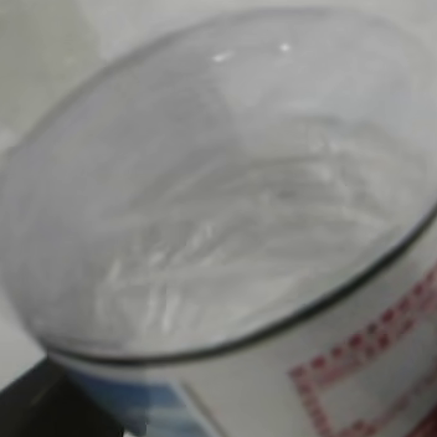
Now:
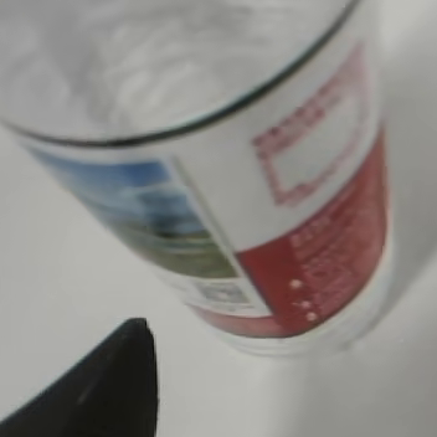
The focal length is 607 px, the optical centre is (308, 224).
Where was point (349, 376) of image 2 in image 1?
out of view
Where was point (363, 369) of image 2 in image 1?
out of view
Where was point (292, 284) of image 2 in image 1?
out of view
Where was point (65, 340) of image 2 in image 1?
out of view
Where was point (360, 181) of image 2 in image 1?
out of view
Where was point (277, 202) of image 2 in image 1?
out of view
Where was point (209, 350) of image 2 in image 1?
out of view
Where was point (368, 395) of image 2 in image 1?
out of view
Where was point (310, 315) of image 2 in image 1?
out of view
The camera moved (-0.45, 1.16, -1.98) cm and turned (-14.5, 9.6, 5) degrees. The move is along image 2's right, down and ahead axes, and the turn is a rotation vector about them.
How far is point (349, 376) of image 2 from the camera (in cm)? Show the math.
In image 1: out of view, so can't triangulate
Depth by eye ≈ 18.2 cm
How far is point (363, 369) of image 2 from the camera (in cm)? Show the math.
In image 1: out of view, so can't triangulate
Depth by eye ≈ 18.3 cm
